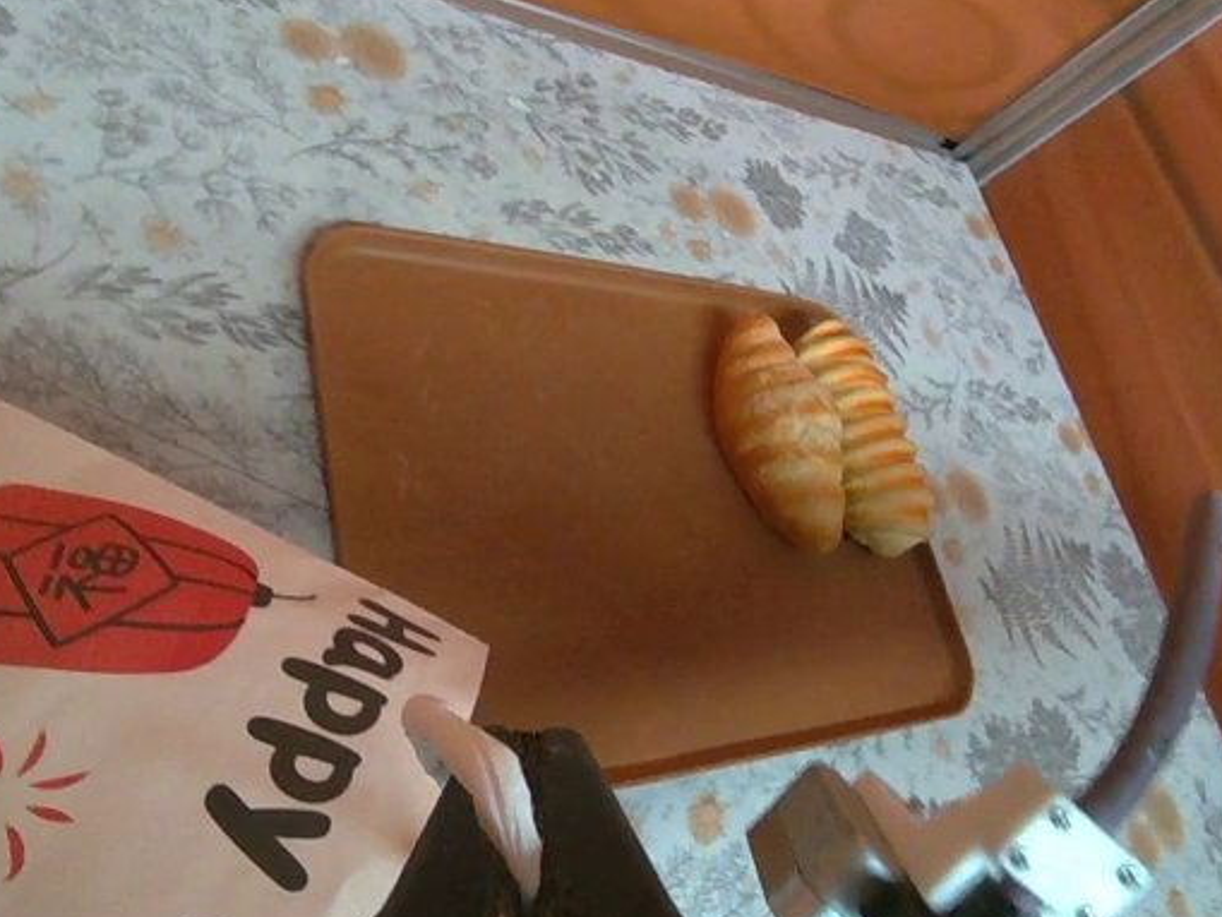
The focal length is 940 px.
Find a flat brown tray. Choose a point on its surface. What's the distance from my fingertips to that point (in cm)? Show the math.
Where the fingertips would meet: at (522, 772), depth ≈ 9.6 cm
Flat brown tray: at (553, 526), depth ≈ 44.3 cm
Ahead = object depth - fingertip depth = 44.3 - 9.6 = 34.7 cm
Right of the fingertips ≈ 2.1 cm
Down from the fingertips ≈ 0.4 cm
Distance = √(ahead² + right² + down²) = √(34.7² + 2.1² + 0.4²) = 34.8 cm
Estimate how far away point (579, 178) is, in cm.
56.5
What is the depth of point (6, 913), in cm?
13.5
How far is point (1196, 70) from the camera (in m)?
0.756
